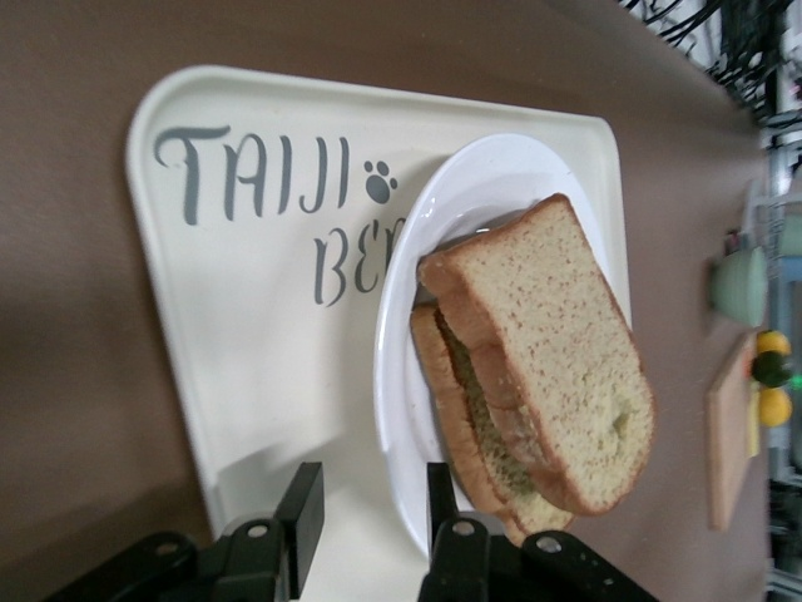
The up/down offset of the bread located at x=521, y=291 from the tool axis, in the gripper's frame, is 6.4 cm up.
Right now, the tray located at x=277, y=184 is 11.4 cm from the gripper tips.
Aiming the tool tip at the plate located at x=503, y=174 without moving forward requires 6.0 cm right and 12.1 cm up.
